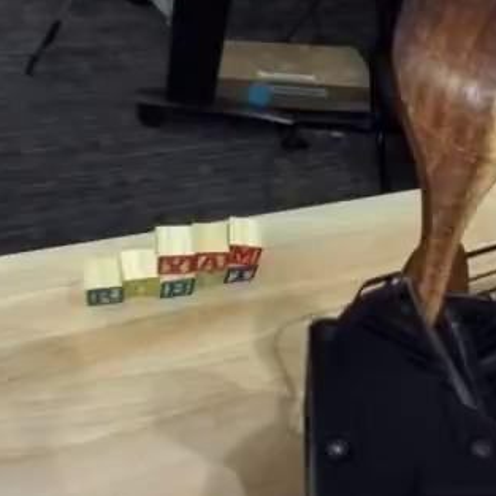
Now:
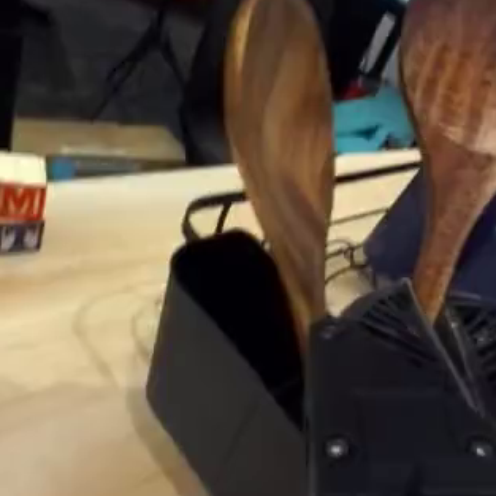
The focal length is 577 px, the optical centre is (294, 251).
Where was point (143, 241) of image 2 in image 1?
[325, 272]
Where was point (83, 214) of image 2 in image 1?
[286, 242]
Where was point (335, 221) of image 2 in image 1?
[489, 250]
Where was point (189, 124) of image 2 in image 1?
[378, 59]
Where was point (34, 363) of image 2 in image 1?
[247, 373]
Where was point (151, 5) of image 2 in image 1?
out of view
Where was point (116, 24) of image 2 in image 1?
out of view
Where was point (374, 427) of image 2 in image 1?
on the gripper
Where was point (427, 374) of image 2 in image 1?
on the gripper
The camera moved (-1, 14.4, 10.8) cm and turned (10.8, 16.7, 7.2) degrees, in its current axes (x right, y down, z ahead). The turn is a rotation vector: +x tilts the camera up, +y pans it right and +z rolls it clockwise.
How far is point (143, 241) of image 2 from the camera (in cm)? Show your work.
Match in image 1: (325, 272)
Lens distortion: small
Corrected for the turn = (325, 272) rotated by (-10.8, -16.7, -7.2) degrees = (162, 392)
Parallax in y = 392 − 241 = 151 px
Pixels from centre = 392 − 251 = 141 px
Depth = (focal length × move down − pixels from centre × move ahead) / parallax = (577 × 14.4 − 141 × 10.8) / 151 = (8308.8 − 1522.8) / 151 = 6786 / 151 = 44.9 cm
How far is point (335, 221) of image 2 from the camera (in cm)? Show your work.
Match in image 1: (489, 250)
Lens distortion: small
Corrected for the turn = (489, 250) rotated by (-10.8, -16.7, -7.2) degrees = (320, 344)
Parallax in y = 344 − 221 = 123 px
Pixels from centre = 344 − 251 = 93 px
Depth = (focal length × move down − pixels from centre × move ahead) / parallax = (577 × 14.4 − 93 × 10.8) / 123 = (8308.8 − 1004.4) / 123 = 7304.4 / 123 = 59.4 cm
